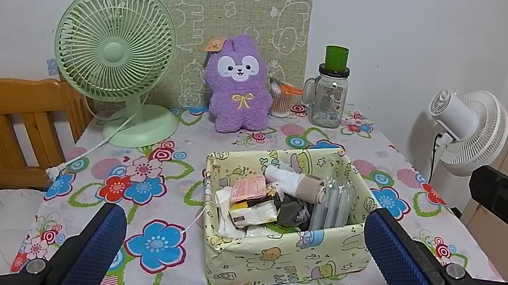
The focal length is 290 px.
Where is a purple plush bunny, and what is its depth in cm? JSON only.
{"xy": [239, 87], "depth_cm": 60.7}
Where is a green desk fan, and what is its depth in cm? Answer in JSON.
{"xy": [117, 59], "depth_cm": 43.0}
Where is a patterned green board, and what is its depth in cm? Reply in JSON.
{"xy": [239, 27], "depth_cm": 66.4}
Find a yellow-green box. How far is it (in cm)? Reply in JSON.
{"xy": [287, 257], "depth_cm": 26.6}
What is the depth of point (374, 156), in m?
0.56
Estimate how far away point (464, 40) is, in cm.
75.1
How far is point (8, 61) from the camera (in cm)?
58.4
